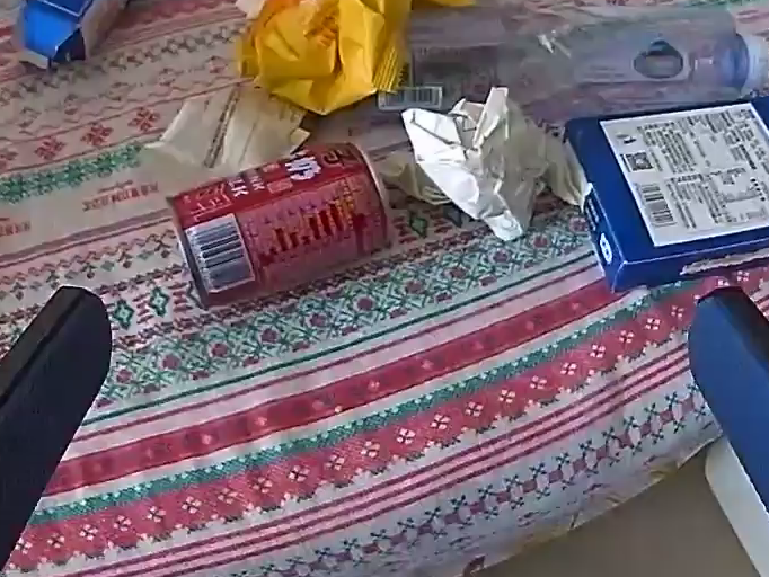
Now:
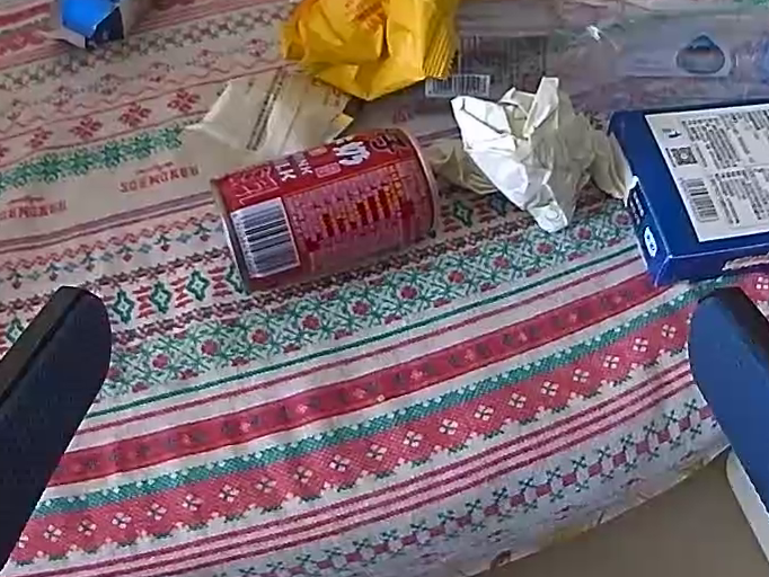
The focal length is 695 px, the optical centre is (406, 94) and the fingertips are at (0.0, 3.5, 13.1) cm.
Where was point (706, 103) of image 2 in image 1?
[663, 107]
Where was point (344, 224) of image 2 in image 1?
[297, 238]
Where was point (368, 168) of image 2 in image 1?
[319, 183]
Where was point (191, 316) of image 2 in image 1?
[152, 331]
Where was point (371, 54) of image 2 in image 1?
[325, 69]
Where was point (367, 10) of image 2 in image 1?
[319, 25]
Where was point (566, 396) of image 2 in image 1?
[523, 403]
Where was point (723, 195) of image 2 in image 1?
[679, 199]
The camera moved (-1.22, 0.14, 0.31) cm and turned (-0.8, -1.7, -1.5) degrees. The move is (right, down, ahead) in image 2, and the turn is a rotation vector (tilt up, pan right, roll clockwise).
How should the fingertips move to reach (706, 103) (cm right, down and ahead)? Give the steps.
In image 1: (663, 107)
Lens distortion: too large to triangulate
Estimated depth ≈ 33.9 cm
Right of the camera ≈ 15.7 cm
Down from the camera ≈ 0.5 cm
From the fingertips = (right, down, depth) - fingertips = (15.7, 0.5, 33.9) - (0.0, 3.5, 13.1) = (15.7, -3.0, 20.8) cm
Between the fingers? no
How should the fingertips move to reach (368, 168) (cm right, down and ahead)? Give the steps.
In image 1: (319, 183)
Lens distortion: small
With the camera's turn undone = (319, 183) rotated by (0.8, 1.7, 1.5) degrees = (338, 171)
Shift in x = 338 - 368 = -30 px
Pixels from centre = 338 - 406 = -68 px
Depth = (focal length * move right - pixels from centre * move ahead) / shift = (695 * (-1.22) - (-68) * 0.31) / (-30) = (-847.9 - (-21.08)) / (-30) = -826.82 / (-30) = 27.6 cm
Right of the camera = (x - centre x) * depth / focal length = (368 - 406) * 27.6 / 695 = -1.5 cm
Down from the camera = (y - centre y) * depth / focal length = (168 - 94) * 27.6 / 695 = 2.9 cm
From the fingertips = (right, down, depth) - fingertips = (-1.5, 2.9, 27.6) - (0.0, 3.5, 13.1) = (-1.5, -0.6, 14.5) cm
Between the fingers? no
